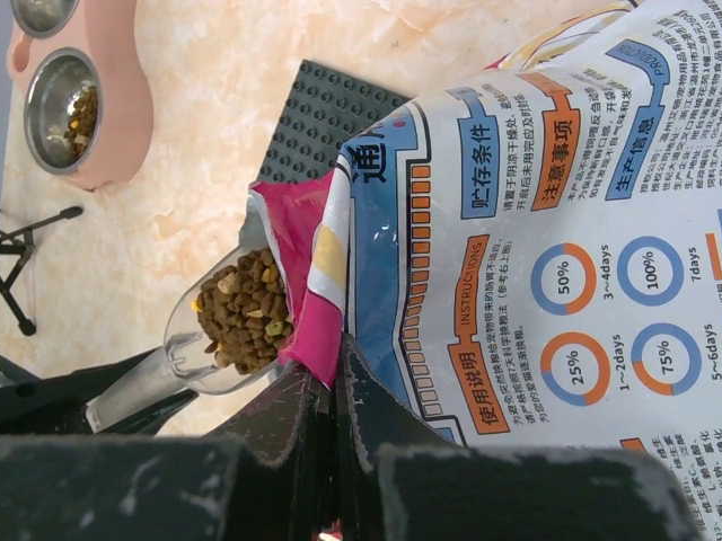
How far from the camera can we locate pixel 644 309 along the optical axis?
0.192 m

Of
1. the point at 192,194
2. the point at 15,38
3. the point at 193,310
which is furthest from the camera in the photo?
the point at 15,38

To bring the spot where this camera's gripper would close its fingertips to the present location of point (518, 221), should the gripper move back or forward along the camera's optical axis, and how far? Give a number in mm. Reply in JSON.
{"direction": "forward", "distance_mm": 29}

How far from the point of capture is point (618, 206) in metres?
0.191

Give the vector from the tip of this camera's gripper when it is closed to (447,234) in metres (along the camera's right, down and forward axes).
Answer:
(0.038, -0.033, 0.017)

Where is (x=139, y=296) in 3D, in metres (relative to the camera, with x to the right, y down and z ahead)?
(-0.249, 0.030, 0.538)

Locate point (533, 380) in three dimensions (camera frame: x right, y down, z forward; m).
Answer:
(0.065, 0.042, 0.187)

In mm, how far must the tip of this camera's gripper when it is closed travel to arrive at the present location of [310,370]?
41

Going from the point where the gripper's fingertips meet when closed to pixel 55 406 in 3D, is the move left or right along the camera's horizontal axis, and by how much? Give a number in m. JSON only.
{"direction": "left", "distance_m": 0.159}

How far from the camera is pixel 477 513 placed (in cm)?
3.0

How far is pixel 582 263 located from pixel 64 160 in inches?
21.89

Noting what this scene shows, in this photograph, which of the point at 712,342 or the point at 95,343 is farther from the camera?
the point at 95,343

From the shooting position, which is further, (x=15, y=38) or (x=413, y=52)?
(x=15, y=38)

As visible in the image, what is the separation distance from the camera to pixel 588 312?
191mm

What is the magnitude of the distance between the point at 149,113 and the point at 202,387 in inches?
14.85

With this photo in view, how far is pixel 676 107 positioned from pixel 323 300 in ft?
0.515

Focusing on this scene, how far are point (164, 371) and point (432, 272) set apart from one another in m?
0.170

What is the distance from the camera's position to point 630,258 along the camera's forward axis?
193 millimetres

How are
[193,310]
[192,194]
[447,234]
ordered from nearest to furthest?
[447,234] → [193,310] → [192,194]

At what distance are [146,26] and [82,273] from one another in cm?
29.5

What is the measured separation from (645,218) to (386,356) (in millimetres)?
117

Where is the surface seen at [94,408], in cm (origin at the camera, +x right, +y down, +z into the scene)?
(-16.2, 8.4, 28.8)

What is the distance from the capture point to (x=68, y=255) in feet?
1.937

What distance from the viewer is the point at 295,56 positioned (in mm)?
441

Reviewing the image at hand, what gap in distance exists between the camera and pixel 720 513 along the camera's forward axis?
18.0 centimetres

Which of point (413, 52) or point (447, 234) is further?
point (413, 52)

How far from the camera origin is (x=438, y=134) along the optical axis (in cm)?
15.1
